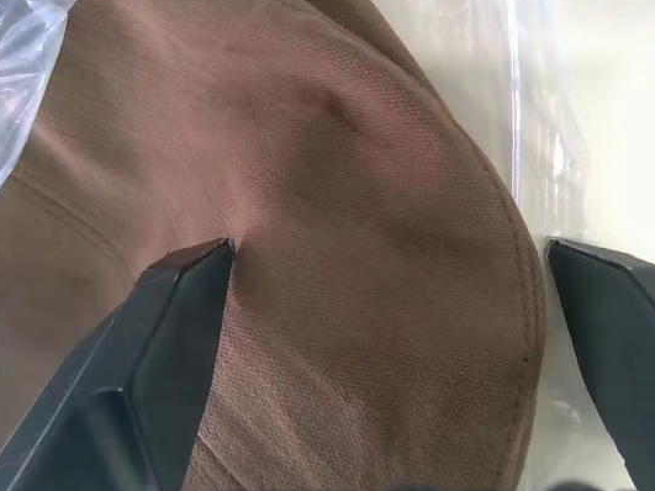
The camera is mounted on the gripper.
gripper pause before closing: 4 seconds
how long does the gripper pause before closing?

it pauses for 4 seconds before closing.

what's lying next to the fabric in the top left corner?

a piece of clear, crinkly plastic is next to the fabric there.

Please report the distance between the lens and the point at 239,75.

0.102 m

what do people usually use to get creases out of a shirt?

an iron or a steamer

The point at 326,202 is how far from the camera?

0.099 m

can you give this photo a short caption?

a gripper's dark fingers reach around a piece of brown fabric.

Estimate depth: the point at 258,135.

0.102 m

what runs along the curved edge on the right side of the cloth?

a line of stitching

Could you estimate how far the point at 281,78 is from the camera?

0.098 m

